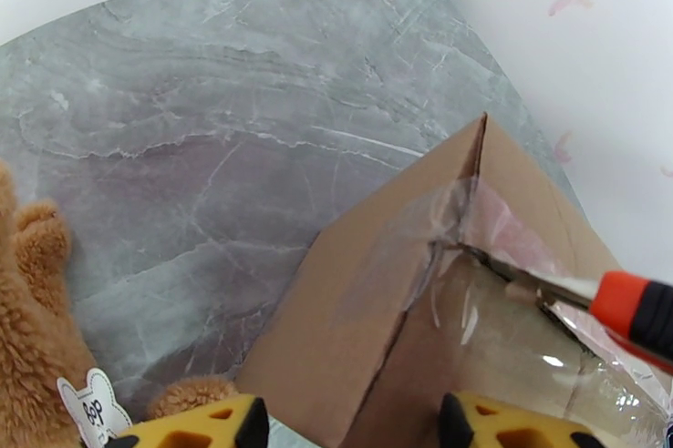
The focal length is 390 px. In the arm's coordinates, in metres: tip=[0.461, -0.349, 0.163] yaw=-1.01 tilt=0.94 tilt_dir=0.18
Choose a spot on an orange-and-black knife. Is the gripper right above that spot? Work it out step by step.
Orange-and-black knife: pixel (656, 323)
Where the gripper would land: (366, 407)
Error right in the image ≈ 0.022 m
Error up in the image ≈ 0.014 m
Image right, in the arm's axes = (cos(yaw), sin(yaw)) = (cos(-1.01), sin(-1.01)) = (0.532, -0.847)
Image up, in the arm's axes = (-sin(yaw), cos(yaw)) = (0.847, 0.532)
Move = error right × image right + error up × image up = 0.022 × (0.532, -0.847) + 0.014 × (0.847, 0.532) = (0.024, -0.011) m
Goal = tip + move = (0.461, -0.349) + (0.024, -0.011) = (0.485, -0.360) m
Distance to move = √(0.024² + (-0.011)²) = 0.026 m
Lined up (within 0.02 m)? 0.026 ≥ 0.02, so no
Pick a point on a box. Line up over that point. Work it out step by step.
Box: pixel (365, 300)
Where the gripper would land: (366, 407)
Error right in the image ≈ 0.013 m
Error up in the image ≈ 0.033 m
Image right, in the arm's axes = (cos(yaw), sin(yaw)) = (cos(-1.01), sin(-1.01)) = (0.532, -0.847)
Image up, in the arm's axes = (-sin(yaw), cos(yaw)) = (0.847, 0.532)
Move = error right × image right + error up × image up = 0.013 × (0.532, -0.847) + 0.033 × (0.847, 0.532) = (0.035, 0.007) m
Goal = tip + move = (0.461, -0.349) + (0.035, 0.007) = (0.496, -0.342) m
Distance to move = √(0.035² + 0.007²) = 0.036 m
Lined up before moving (within 0.02 m)? 0.036 ≥ 0.02, so no
